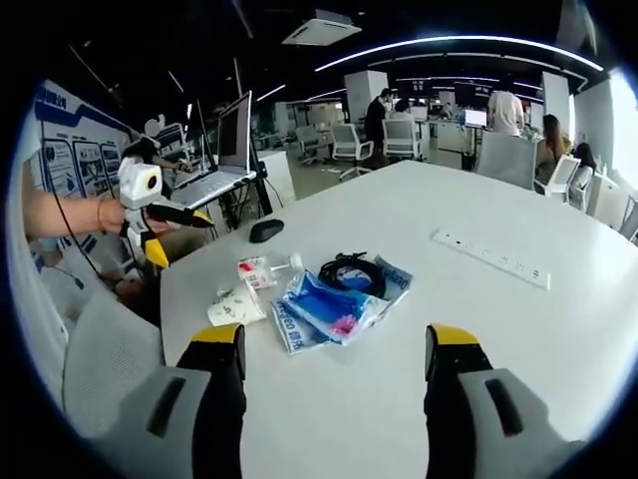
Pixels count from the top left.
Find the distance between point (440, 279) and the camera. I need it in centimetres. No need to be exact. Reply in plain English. From where the picture was taken, point (440, 279) is about 32 cm away.
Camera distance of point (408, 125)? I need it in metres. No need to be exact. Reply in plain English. The range from the camera to point (408, 125) is 2.45 m.
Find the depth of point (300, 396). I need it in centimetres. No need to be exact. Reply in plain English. From the viewpoint of this photo, point (300, 396) is 19 cm away.
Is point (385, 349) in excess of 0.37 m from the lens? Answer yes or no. no
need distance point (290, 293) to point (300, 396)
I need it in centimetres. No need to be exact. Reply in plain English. Point (300, 396) lies at a distance from point (290, 293) of about 16 cm.
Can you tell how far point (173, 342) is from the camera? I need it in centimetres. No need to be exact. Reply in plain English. The camera sees point (173, 342) at a depth of 26 cm.
